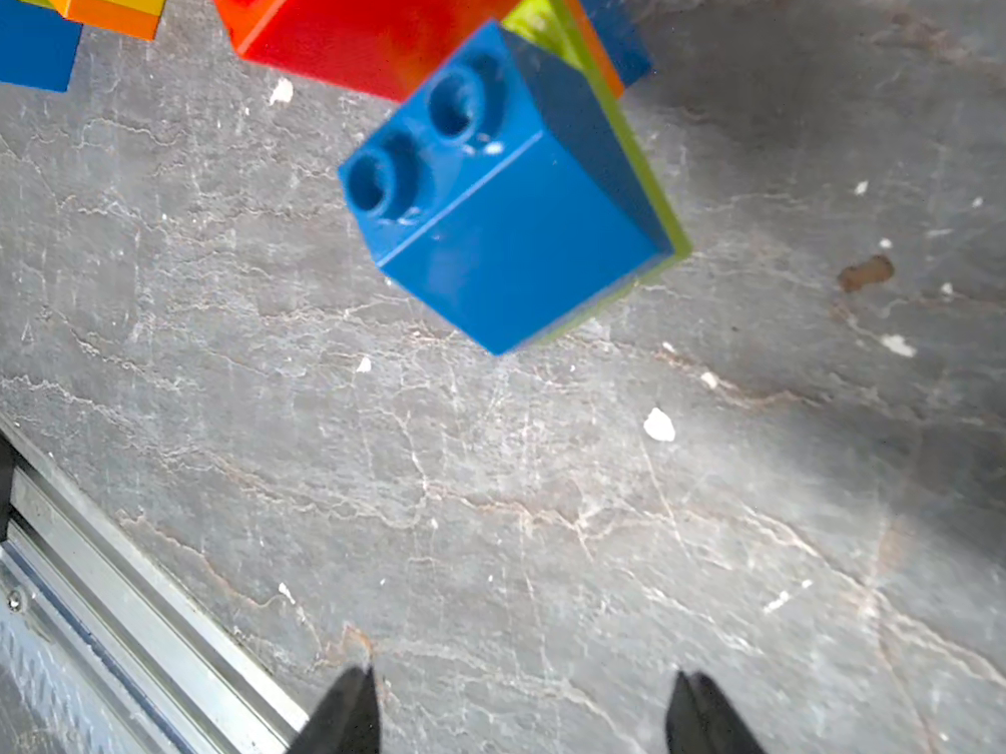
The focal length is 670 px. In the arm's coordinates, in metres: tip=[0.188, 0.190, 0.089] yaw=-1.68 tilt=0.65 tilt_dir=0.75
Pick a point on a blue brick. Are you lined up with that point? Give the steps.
Blue brick: pixel (511, 185)
Where the gripper would land if lowered straight down: (701, 524)
Gap right in the picture ≈ 0.000 m
Gap up in the picture ≈ 0.067 m
Picture right, in the arm's axes = (cos(yaw), sin(yaw)) = (cos(-1.68), sin(-1.68)) = (-0.109, -0.994)
Picture up, in the arm's axes = (-sin(yaw), cos(yaw)) = (0.994, -0.109)
Move = gap right × picture right + gap up × picture up = 0.000 × (-0.109, -0.994) + 0.067 × (0.994, -0.109) = (0.067, -0.007) m
Target = tip + move = (0.188, 0.190) + (0.067, -0.007) = (0.255, 0.183) m
Distance to move = √(0.067² + (-0.007)²) = 0.067 m
Lined up (within 0.02 m)? 0.067 ≥ 0.02, so no
